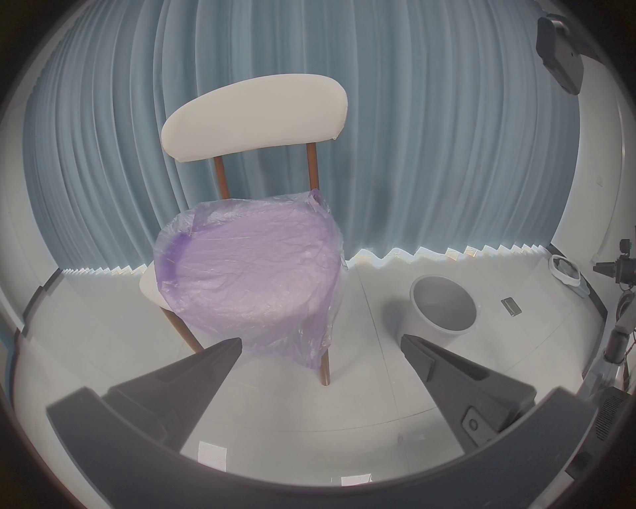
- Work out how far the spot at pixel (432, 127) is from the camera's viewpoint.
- Approximately 546 mm.
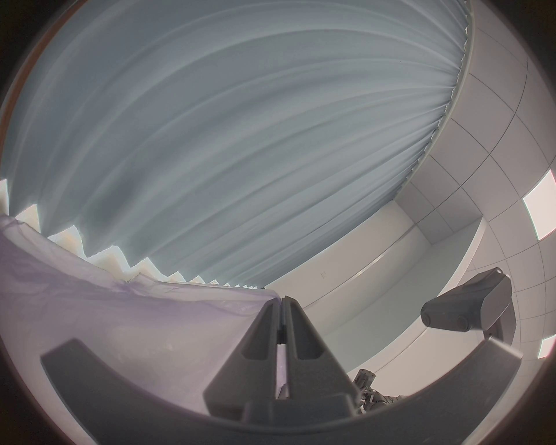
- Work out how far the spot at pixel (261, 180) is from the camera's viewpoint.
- Approximately 509 mm.
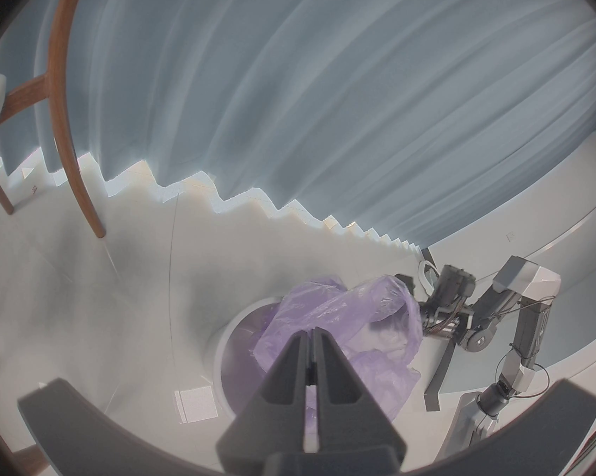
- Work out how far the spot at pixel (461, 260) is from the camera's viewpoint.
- Approximately 1434 mm.
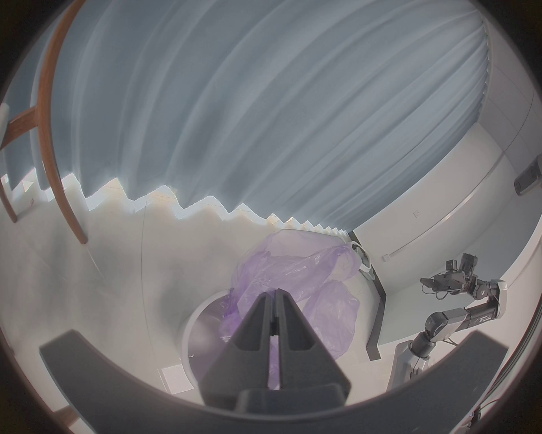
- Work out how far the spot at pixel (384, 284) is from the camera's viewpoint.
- Approximately 1537 mm.
